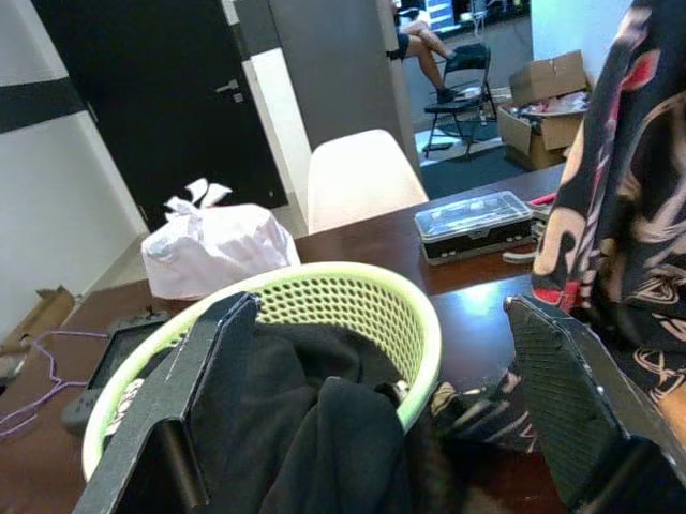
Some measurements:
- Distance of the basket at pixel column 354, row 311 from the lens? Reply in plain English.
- The basket at pixel column 354, row 311 sits about 0.496 m away.
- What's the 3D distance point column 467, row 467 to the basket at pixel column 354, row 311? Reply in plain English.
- It's about 0.209 m.
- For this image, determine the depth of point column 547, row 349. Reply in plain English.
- It's about 0.090 m away.
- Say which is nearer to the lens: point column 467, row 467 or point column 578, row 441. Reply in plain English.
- Point column 578, row 441 sits closer.
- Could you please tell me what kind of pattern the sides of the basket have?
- A grid of small holes
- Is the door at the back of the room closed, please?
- Yes, it is closed.
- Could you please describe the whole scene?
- A gripper is held over a pale green basket containing black cloth on a dark brown table. A tied white plastic bag and a black case with a clear lid are also on the table, and someone in patterned clothing is at the right. Behind the table are a white chair, a dark door, and another area with a seated person and an open cardboard box.
